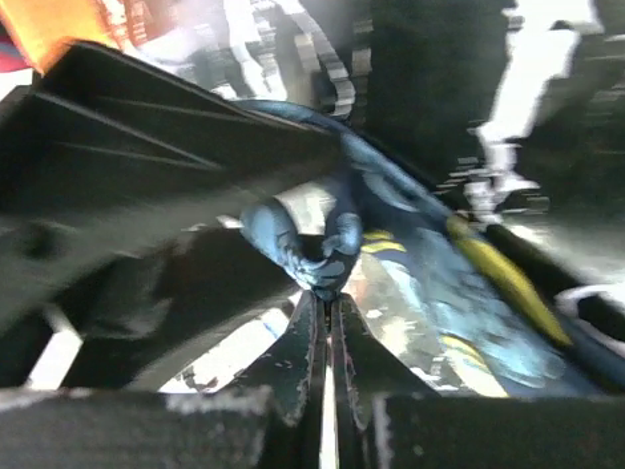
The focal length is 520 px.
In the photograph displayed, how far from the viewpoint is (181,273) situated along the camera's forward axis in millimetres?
179

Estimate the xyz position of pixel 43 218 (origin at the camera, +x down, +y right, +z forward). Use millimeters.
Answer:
(-3, -56, 111)

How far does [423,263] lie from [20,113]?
0.355 ft

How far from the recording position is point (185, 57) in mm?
235

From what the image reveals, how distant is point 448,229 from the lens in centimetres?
13.0

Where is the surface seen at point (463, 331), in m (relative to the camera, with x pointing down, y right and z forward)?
(0.026, 0.041, 0.139)

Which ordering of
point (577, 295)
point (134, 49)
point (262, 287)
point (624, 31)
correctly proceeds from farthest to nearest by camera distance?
point (134, 49) > point (262, 287) > point (577, 295) > point (624, 31)

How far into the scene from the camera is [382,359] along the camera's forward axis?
0.094m

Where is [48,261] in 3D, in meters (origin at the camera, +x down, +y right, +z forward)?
(0.006, -0.056, 0.112)

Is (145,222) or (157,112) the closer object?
(145,222)

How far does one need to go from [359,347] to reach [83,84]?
4.14 inches

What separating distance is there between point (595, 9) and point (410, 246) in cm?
8.1

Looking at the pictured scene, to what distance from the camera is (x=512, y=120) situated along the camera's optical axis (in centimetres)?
9.6

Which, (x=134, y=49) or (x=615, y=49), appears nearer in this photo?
(x=615, y=49)

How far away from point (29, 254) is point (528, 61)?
0.336 feet

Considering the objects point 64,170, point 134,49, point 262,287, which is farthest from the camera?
point 134,49

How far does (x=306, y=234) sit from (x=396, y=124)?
4.0 cm

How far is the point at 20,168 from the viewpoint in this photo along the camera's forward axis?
0.125m

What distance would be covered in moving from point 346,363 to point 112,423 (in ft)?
0.206

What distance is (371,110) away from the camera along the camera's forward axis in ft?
0.440

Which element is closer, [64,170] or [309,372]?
[309,372]

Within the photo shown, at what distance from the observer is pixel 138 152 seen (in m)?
0.135

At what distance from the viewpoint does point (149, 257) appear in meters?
0.183
